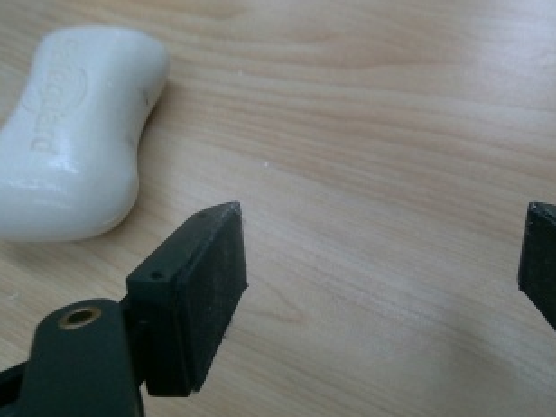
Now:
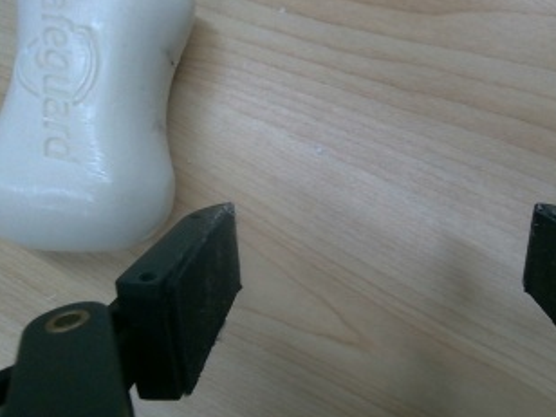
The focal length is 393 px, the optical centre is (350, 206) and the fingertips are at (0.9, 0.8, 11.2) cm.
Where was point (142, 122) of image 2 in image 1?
[115, 133]
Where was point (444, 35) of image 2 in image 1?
[369, 80]
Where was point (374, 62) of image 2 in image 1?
[313, 101]
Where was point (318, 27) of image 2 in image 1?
[268, 82]
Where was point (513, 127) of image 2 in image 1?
[429, 138]
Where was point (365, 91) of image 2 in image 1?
[305, 120]
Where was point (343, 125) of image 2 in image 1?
[286, 145]
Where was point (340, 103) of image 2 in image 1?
[283, 130]
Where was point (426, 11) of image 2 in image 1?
[353, 66]
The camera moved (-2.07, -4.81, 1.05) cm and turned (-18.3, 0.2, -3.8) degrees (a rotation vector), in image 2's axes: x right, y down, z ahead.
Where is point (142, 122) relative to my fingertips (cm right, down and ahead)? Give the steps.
In image 1: (115, 133)
Lens distortion: small
Without the rotation = (115, 133) rotated by (18.3, -0.2, 3.8) degrees = (93, -29)
Shift in y = -29 - 122 = -151 px
Pixels from centre = -29 - 206 = -235 px
Depth = (focal length * move down - pixels from centre * move ahead) / shift = (393 * (-4.81) - (-235) * 1.05) / (-151) = (-1890.33 - (-246.75)) / (-151) = -1643.58 / (-151) = 10.9 cm
Right of the camera = (x - centre x) * depth / focal length = (142 - 350) * 10.9 / 393 = -5.8 cm
Down from the camera = (y - centre y) * depth / focal length = (122 - 206) * 10.9 / 393 = -2.3 cm
From the fingertips = (right, down, depth) - fingertips = (-5.8, -2.3, 10.9) - (0.9, 0.8, 11.2) = (-6.7, -3.1, -0.3) cm
Would closing now pinch that exact spot? no
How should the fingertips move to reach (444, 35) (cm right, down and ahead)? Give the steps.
In image 1: (369, 80)
Lens distortion: small
Without the rotation = (369, 80) rotated by (18.3, -0.2, 3.8) degrees = (385, -78)
Shift in y = -78 - 35 = -113 px
Pixels from centre = -78 - 206 = -284 px
Depth = (focal length * move down - pixels from centre * move ahead) / shift = (393 * (-4.81) - (-284) * 1.05) / (-113) = (-1890.33 - (-298.2)) / (-113) = -1592.13 / (-113) = 14.1 cm
Right of the camera = (x - centre x) * depth / focal length = (444 - 350) * 14.1 / 393 = 3.4 cm
Down from the camera = (y - centre y) * depth / focal length = (35 - 206) * 14.1 / 393 = -6.1 cm
From the fingertips = (right, down, depth) - fingertips = (3.4, -6.1, 14.1) - (0.9, 0.8, 11.2) = (2.5, -6.9, 2.9) cm
Would closing now pinch that exact spot? no
